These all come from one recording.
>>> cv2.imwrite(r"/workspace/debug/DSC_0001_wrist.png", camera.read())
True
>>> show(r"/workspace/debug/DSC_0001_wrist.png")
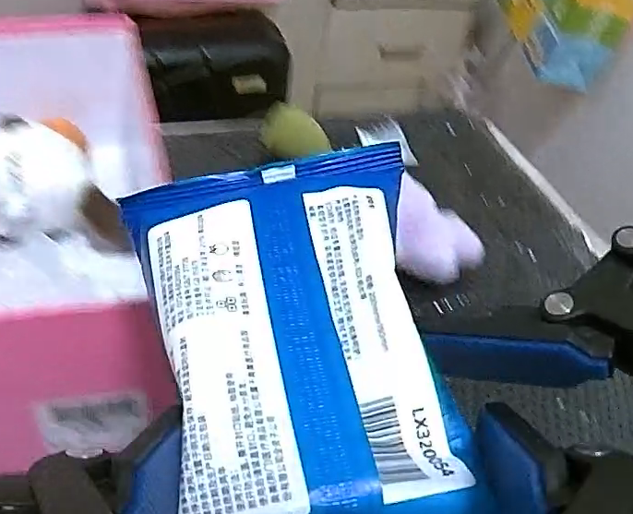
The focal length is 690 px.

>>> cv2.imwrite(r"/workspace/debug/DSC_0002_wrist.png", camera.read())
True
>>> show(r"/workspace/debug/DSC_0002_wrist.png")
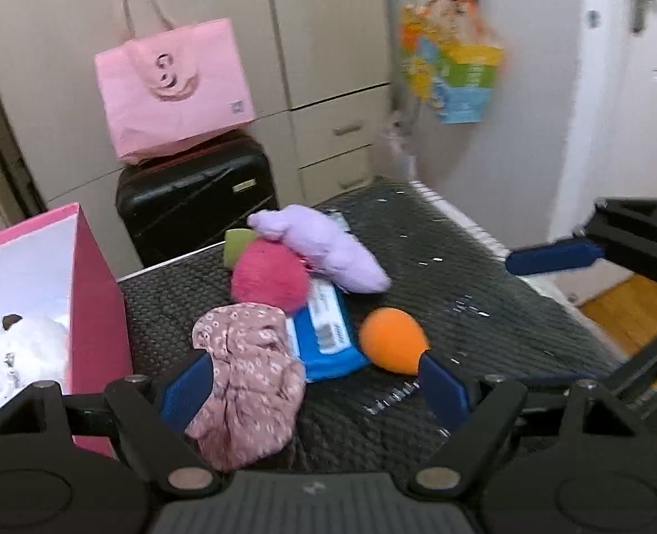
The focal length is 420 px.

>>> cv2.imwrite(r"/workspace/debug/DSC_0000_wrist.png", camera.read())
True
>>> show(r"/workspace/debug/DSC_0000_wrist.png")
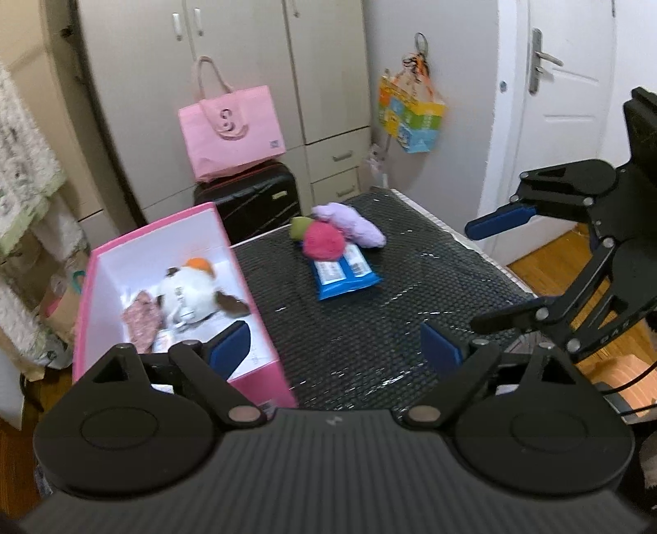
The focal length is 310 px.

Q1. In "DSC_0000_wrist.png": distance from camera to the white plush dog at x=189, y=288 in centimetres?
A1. 34.8 centimeters

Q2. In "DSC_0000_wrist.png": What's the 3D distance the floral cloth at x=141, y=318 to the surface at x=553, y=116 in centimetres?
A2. 127.5 centimeters

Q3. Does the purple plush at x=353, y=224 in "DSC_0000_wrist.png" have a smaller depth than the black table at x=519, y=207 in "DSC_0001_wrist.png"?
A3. yes

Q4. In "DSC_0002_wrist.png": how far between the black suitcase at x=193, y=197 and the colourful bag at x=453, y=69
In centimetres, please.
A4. 60.7 centimeters

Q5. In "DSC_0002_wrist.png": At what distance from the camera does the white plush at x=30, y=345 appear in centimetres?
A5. 24.3 centimeters

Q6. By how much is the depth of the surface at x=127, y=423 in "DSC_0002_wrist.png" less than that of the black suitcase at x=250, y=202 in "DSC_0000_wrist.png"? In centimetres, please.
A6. 88.5 centimeters

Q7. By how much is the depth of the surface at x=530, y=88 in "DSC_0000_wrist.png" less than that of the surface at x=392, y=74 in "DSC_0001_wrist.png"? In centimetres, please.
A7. 72.2 centimeters

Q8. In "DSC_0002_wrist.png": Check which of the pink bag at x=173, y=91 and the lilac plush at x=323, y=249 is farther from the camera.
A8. the pink bag

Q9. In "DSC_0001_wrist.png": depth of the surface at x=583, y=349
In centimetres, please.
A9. 14.9 centimeters

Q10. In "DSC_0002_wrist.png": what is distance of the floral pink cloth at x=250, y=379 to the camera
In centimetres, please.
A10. 23.5 centimeters

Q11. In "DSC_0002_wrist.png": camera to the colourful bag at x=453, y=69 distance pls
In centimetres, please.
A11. 77.0 centimeters

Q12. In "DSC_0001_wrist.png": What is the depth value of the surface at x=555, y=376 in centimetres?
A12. 15.6 centimeters

